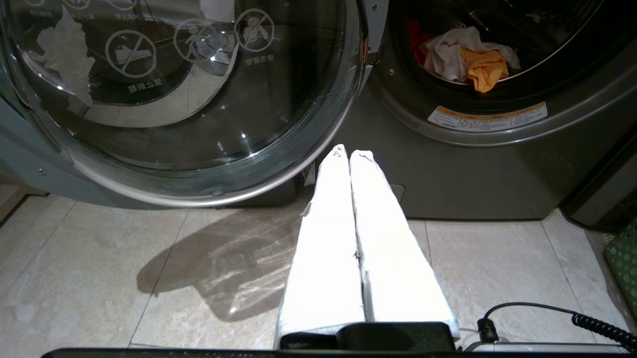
Of the surface at [279, 235] and the surface at [81, 103], the lower depth value goes to the surface at [81, 103].
Relative to the camera, the surface at [446, 120] sits at a depth of 68.1 cm.
As far as I can tell, the surface at [192, 267] is 79.6 cm from the camera.
The surface at [21, 232] lies at roughly 85.9 cm from the camera.
Of the surface at [88, 252] and the surface at [513, 112], the camera is closer to the surface at [513, 112].
